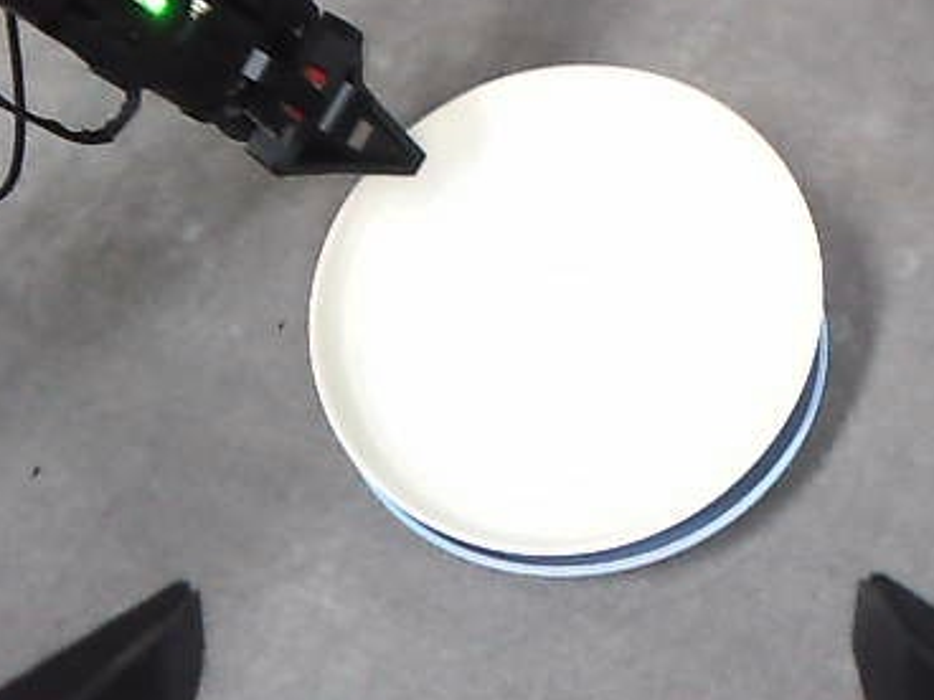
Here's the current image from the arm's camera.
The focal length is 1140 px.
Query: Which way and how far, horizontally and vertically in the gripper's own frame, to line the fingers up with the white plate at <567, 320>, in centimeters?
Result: 1.6 cm to the right, 8.8 cm down
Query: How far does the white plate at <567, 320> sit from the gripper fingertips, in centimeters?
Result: 34.4 cm
